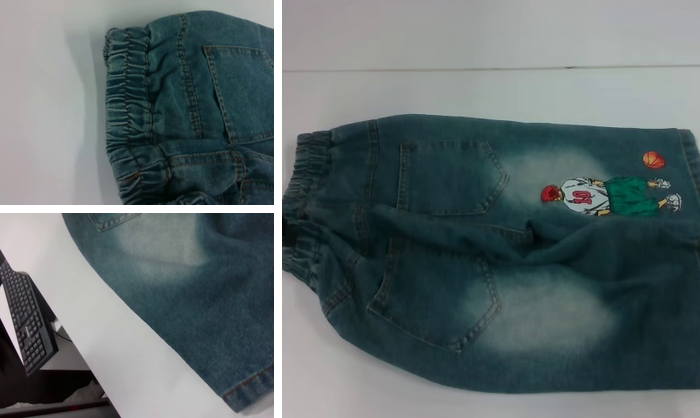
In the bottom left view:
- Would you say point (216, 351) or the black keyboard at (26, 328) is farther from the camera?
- The black keyboard at (26, 328).
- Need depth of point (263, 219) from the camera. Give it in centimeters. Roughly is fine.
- Around 22 cm.
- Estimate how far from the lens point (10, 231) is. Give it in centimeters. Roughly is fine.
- Around 54 cm.
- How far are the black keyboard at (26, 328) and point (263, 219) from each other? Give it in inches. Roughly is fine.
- Around 27 in.
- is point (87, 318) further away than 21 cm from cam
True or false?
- True.
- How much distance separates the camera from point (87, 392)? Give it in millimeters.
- Around 899 mm.
